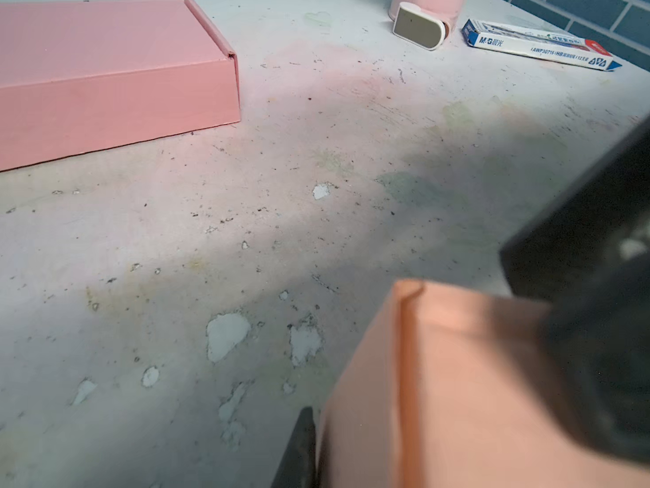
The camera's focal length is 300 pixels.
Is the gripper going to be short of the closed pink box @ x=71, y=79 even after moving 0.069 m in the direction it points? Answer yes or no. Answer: yes
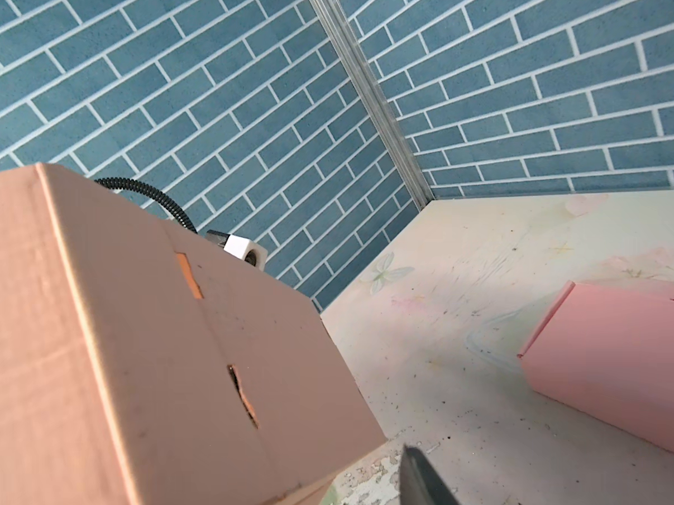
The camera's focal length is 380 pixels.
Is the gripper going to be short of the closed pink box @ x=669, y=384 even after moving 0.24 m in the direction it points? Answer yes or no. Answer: no
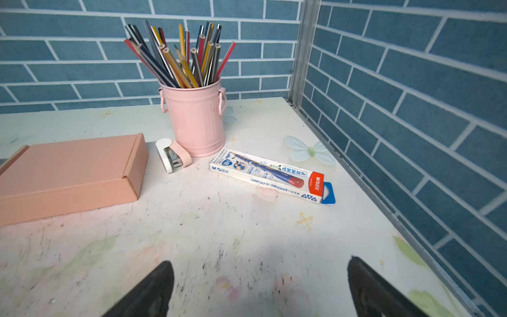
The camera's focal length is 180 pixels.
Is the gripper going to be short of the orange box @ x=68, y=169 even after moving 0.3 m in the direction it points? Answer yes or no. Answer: no
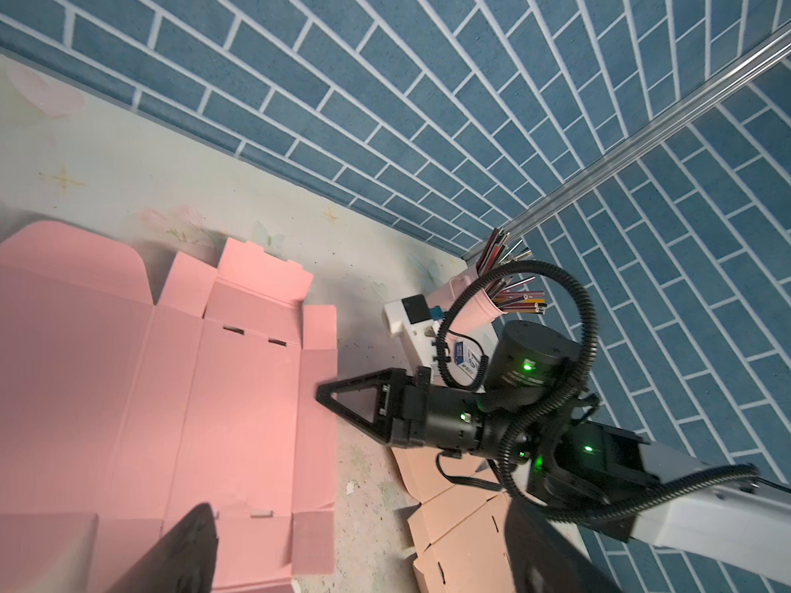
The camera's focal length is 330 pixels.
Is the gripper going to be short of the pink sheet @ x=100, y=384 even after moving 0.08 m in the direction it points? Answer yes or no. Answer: yes
